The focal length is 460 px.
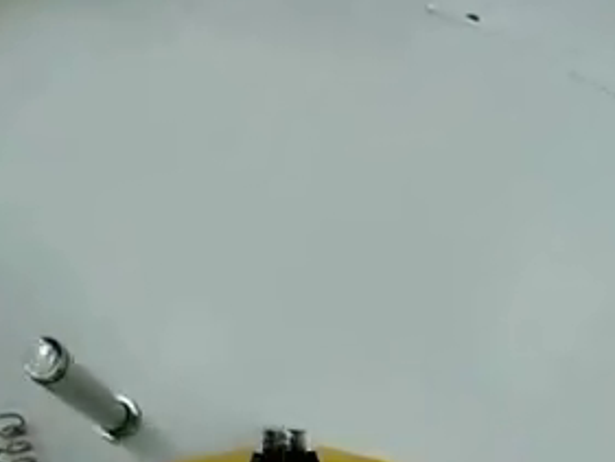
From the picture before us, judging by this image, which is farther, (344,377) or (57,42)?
(57,42)

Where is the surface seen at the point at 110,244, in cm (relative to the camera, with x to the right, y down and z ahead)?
(-8.4, 0.5, 18.7)

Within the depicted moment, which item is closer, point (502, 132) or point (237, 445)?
point (237, 445)

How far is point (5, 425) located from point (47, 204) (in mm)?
108

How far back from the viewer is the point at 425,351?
0.537 feet

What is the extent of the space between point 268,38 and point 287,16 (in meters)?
0.037

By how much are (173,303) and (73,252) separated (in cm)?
5.5

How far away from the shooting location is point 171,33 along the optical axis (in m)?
0.298

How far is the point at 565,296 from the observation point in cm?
18.0

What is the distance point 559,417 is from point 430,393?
0.179ft

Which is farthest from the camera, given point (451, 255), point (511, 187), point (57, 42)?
point (57, 42)

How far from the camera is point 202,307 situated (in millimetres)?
171

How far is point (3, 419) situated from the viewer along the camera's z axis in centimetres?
13.5

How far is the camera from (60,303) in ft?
0.549

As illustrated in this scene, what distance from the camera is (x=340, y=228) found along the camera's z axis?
19.6 centimetres

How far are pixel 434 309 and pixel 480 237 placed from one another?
45 millimetres

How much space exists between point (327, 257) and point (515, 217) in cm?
9.5

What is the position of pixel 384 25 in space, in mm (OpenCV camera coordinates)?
(58, -149, 312)

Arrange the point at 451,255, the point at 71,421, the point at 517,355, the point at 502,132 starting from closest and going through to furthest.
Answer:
the point at 71,421 < the point at 517,355 < the point at 451,255 < the point at 502,132

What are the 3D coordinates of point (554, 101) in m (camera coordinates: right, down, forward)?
(0.166, -0.087, 0.270)

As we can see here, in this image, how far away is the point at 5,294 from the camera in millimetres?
168

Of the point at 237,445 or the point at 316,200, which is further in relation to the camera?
the point at 316,200

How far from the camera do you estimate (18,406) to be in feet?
0.458
